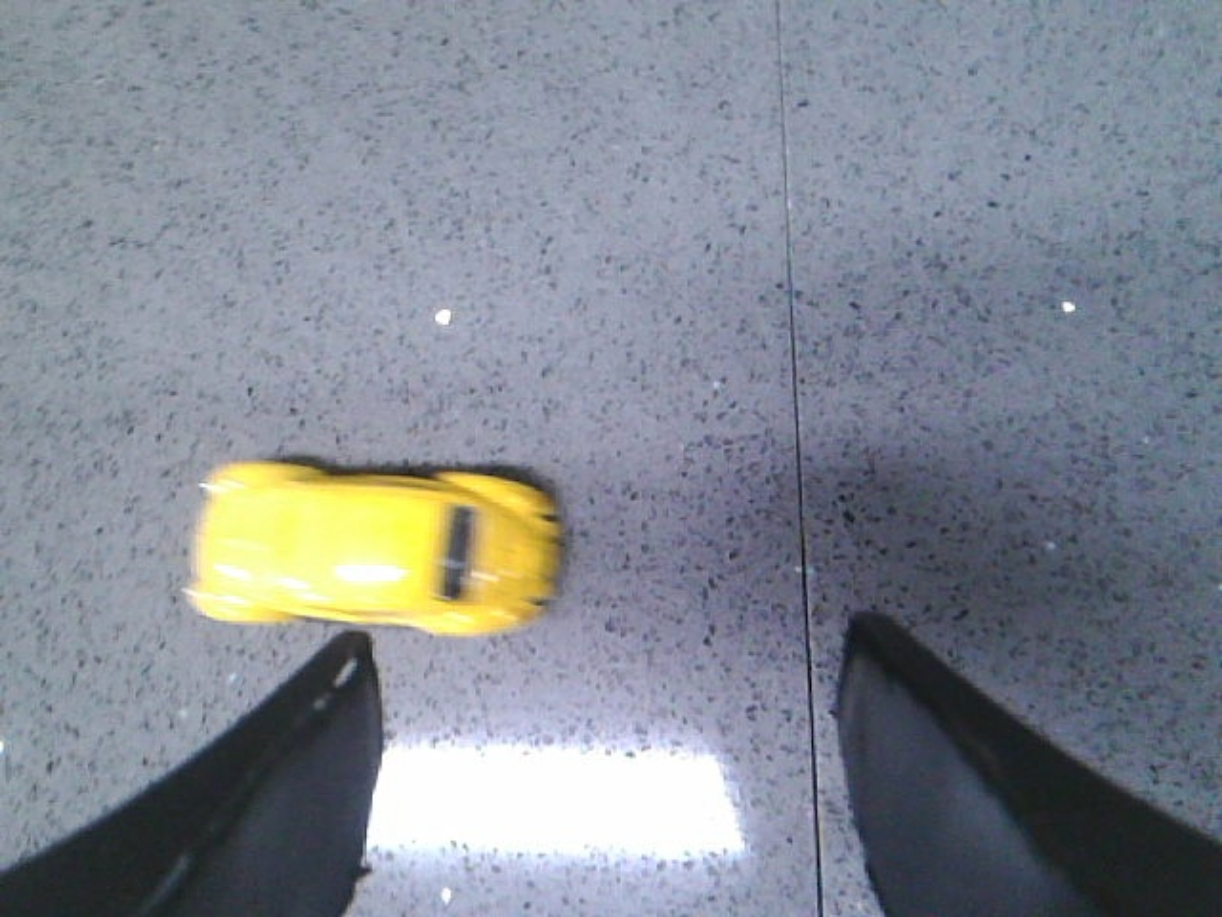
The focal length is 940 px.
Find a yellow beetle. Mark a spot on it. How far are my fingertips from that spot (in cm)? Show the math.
Where the fingertips would meet: pixel (629, 694), depth ≈ 11.7 cm
Yellow beetle: pixel (451, 553), depth ≈ 25.9 cm
Ahead = object depth - fingertip depth = 25.9 - 11.7 = 14.2 cm
Right of the fingertips ≈ -4.5 cm
Down from the fingertips ≈ 0.0 cm
Straight-line distance = √(ahead² + right² + down²) = √(14.2² + (-4.5)² + 0.0²) = 14.9 cm
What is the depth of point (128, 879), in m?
0.066
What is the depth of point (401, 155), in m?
0.312
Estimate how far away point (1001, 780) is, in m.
0.077
